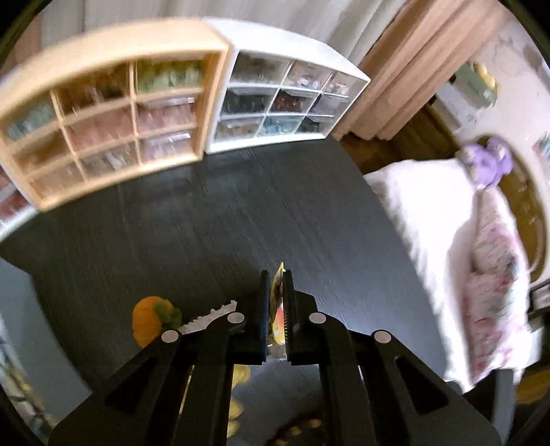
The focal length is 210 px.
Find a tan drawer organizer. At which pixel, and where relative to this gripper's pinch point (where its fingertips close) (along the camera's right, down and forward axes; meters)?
(113, 117), offset (-0.114, -0.112, -0.028)

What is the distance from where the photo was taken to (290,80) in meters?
0.16

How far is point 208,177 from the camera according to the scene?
18.8 cm

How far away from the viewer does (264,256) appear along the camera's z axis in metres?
0.18

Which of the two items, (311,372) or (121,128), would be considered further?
(311,372)

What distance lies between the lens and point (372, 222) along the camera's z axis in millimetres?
249

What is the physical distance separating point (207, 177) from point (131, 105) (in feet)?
0.33

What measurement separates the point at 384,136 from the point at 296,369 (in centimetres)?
175.8

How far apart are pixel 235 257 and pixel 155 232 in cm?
6.8

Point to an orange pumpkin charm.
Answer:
(151, 319)

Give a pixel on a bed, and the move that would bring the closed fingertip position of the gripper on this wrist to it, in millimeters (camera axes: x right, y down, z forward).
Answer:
(447, 247), offset (421, 19, 256)

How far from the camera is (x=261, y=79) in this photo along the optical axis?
149 millimetres

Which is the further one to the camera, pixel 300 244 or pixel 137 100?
pixel 300 244

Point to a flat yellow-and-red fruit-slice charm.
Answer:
(277, 309)

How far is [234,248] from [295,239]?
5.8cm

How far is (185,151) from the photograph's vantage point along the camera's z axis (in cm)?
17.8

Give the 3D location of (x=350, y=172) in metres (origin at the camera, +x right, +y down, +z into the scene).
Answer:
(0.107, -0.075, 0.277)

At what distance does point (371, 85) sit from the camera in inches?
28.29

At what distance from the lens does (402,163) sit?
1.548 feet

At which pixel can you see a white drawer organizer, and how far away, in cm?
[275,100], 18.2 cm

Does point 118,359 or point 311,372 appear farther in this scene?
point 311,372

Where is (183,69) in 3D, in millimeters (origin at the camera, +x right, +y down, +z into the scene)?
(-61, -105, 103)
